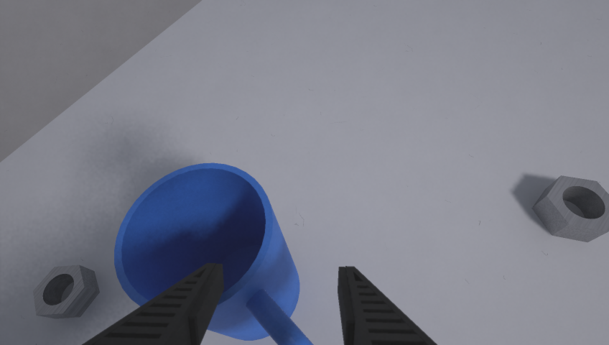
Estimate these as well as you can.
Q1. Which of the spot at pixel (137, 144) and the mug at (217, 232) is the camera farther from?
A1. The spot at pixel (137, 144) is further away.

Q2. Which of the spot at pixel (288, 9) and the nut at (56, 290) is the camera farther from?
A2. The spot at pixel (288, 9) is further away.

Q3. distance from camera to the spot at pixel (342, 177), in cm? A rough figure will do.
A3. 26cm from the camera.

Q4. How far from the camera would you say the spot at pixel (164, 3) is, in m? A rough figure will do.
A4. The spot at pixel (164, 3) sits about 0.61m away.

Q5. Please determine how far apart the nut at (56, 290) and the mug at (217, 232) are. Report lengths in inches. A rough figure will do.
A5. My estimate is 5in.

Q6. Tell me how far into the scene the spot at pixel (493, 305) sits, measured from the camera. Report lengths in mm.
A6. I'd say 203mm.

